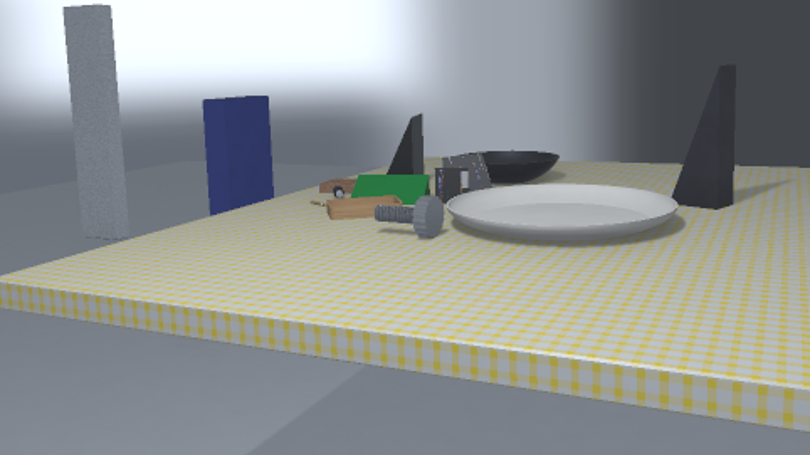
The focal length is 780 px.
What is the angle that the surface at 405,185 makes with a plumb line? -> 56°
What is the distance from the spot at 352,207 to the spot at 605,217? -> 319 millimetres
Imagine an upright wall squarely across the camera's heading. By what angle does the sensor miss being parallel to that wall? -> 12°
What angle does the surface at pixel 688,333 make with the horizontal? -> 0°
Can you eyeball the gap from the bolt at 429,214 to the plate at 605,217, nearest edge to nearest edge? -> 9 millimetres
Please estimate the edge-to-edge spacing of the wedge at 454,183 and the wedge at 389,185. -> 15 millimetres
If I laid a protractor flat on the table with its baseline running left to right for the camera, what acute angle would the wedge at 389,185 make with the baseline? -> 15°
